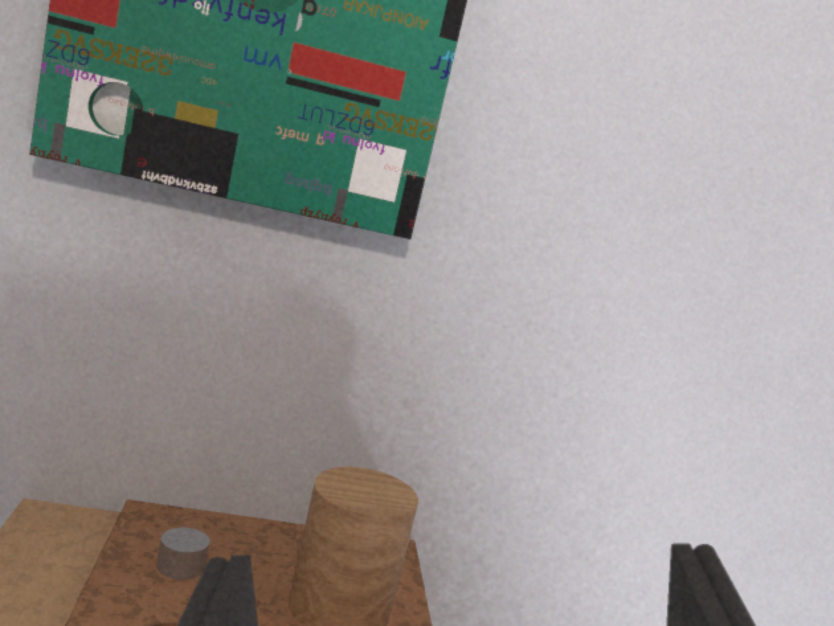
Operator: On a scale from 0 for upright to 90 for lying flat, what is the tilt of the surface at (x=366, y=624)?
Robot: 65°
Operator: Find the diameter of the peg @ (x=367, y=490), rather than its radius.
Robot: 3 cm
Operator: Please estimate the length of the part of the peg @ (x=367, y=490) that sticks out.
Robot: 4 cm
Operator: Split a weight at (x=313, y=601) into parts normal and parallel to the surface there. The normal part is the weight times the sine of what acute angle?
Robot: 51°
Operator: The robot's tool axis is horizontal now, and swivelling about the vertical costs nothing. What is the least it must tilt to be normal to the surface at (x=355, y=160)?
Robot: 90°
